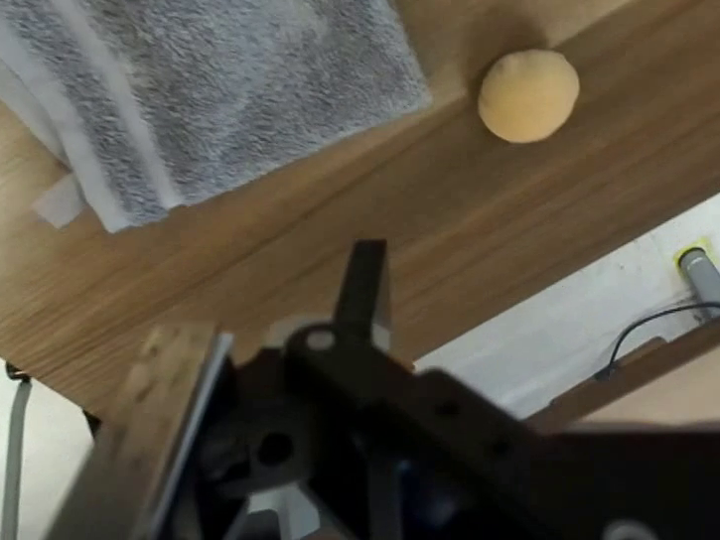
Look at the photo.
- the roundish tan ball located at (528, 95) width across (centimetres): 5.0
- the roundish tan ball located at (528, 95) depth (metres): 0.356
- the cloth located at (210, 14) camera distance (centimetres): 30.5
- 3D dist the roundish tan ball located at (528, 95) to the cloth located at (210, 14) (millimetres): 150
